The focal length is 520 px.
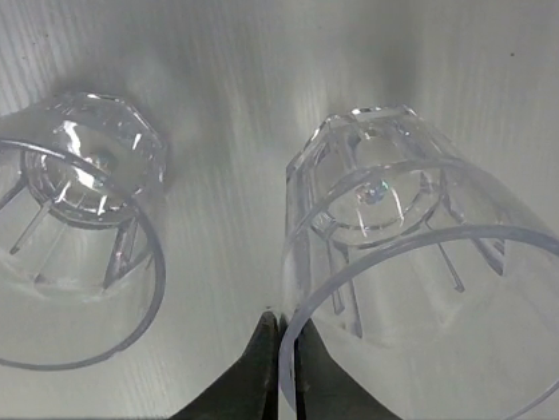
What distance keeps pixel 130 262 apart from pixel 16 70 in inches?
3.94

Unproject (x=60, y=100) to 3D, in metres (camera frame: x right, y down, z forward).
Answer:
(-0.092, -0.045, 0.225)

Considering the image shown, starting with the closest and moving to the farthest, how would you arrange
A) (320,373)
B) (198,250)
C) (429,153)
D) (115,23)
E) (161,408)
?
(320,373) → (115,23) → (429,153) → (198,250) → (161,408)

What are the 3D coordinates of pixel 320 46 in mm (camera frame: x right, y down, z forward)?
(17, -68, 225)

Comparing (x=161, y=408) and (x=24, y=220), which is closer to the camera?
(x=24, y=220)

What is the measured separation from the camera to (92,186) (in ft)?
0.801

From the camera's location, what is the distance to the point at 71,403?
30.2 centimetres

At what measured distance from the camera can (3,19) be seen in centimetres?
21.2

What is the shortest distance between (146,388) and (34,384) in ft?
0.206

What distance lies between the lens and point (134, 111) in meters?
0.231

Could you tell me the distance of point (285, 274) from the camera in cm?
27.2

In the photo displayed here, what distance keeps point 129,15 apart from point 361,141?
0.360ft

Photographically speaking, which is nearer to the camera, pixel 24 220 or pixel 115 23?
pixel 115 23

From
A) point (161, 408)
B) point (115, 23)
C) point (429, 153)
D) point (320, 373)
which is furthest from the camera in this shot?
point (161, 408)

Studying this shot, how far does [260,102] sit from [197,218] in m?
0.064

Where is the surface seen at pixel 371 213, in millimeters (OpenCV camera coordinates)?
(40, 2, 229)

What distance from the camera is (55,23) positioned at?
21.4cm

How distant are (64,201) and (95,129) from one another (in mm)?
44

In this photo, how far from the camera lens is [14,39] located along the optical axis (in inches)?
8.47

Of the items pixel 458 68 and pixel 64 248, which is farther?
pixel 64 248

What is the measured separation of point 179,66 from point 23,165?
84 millimetres

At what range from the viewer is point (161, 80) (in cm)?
22.6

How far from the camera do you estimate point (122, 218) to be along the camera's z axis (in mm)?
252
